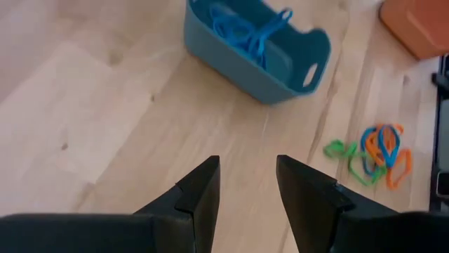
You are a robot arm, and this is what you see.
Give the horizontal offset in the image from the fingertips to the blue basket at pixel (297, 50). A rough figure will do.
Seen from the wrist camera, the blue basket at pixel (297, 50) is offset from the fingertips by 0.08 meters to the right.
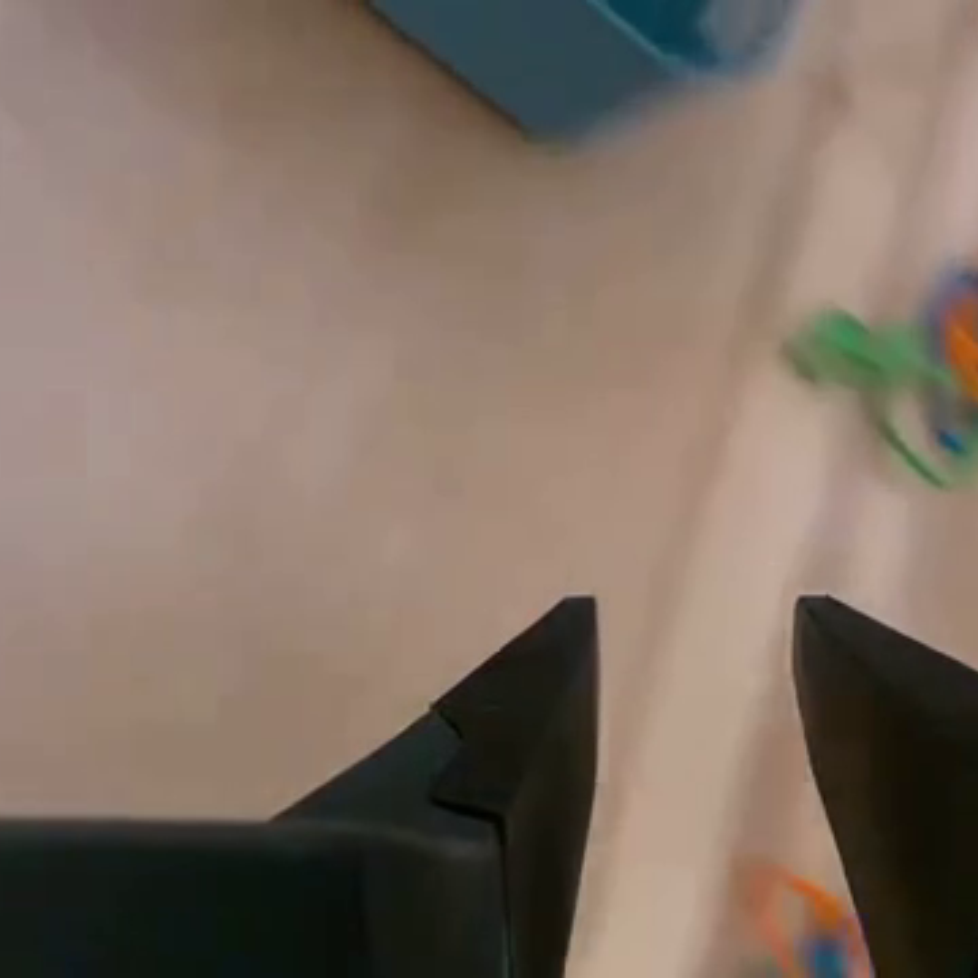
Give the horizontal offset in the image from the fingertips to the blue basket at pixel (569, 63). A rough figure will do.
Seen from the wrist camera, the blue basket at pixel (569, 63) is offset from the fingertips by 0.02 meters to the left.
